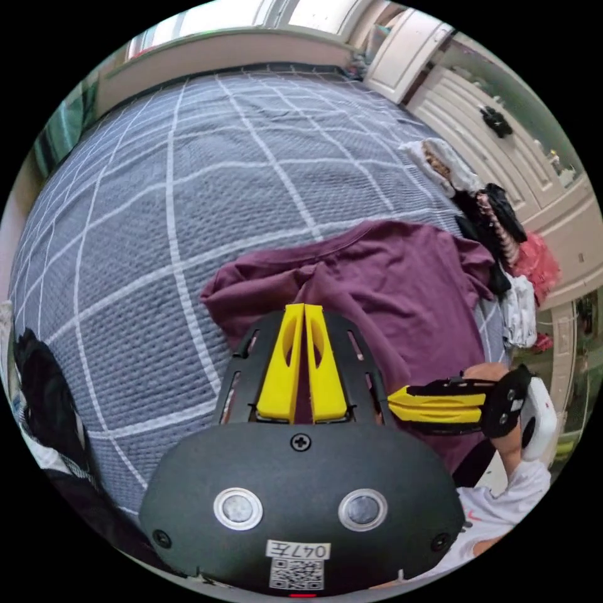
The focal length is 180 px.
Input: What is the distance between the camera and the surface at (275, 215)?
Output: around 22.3 centimeters
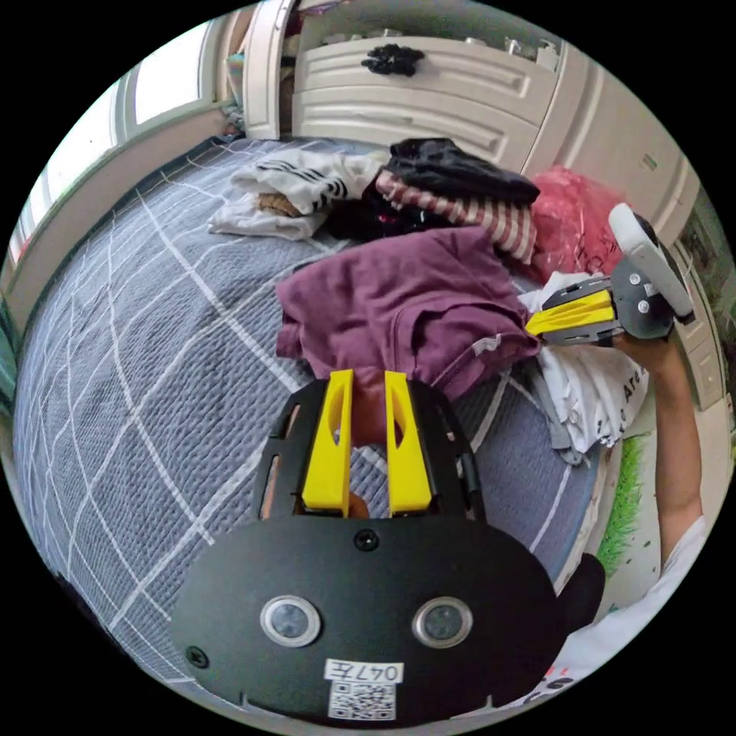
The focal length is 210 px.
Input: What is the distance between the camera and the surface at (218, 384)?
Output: around 20.0 centimeters
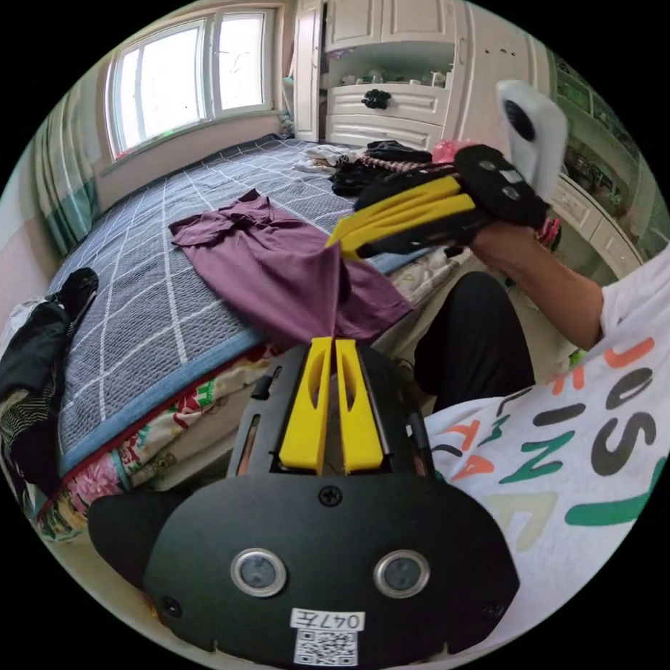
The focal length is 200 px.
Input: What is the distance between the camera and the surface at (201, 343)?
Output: around 25.5 centimeters
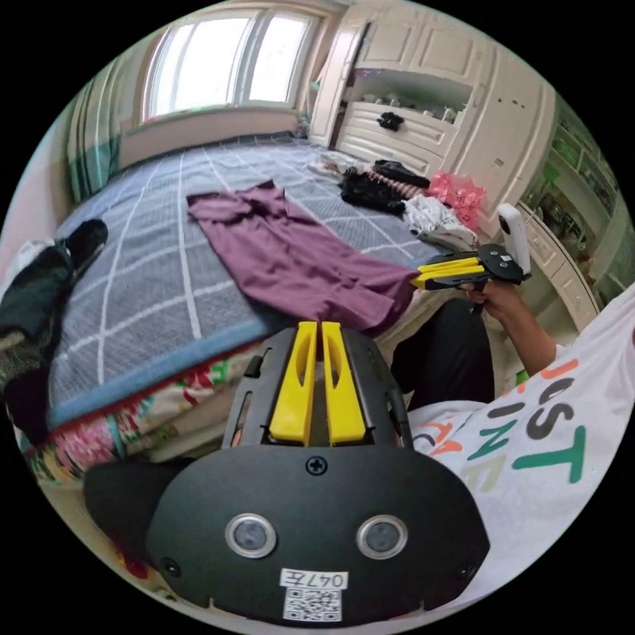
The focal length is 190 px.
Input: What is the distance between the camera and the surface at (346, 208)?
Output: around 57.6 centimeters
